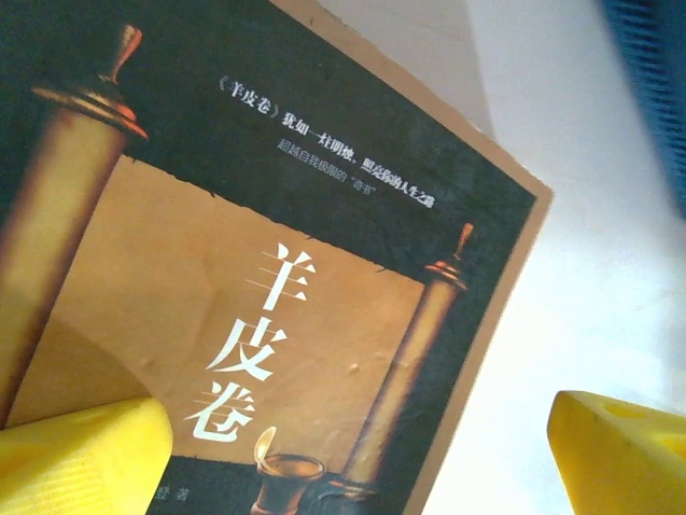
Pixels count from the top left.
> Which lies at a shorter distance from the camera: point (x=562, y=359) or point (x=255, y=458)?
Point (x=255, y=458).
> What's the distance to point (x=203, y=405) from the camera position?
0.095 m.
> Kindly provide the distance between point (x=562, y=359) and point (x=203, y=405).
0.163 m.
> What's the depth of point (x=632, y=149) in this frame?
0.179 m.
> What's the range from the camera to point (x=57, y=353)?
0.079 m.
> Tell me how far into the scene point (x=225, y=98) sits, measured from the camera.
0.083 m.
> Depth reading at point (x=218, y=345)?
0.093 m.
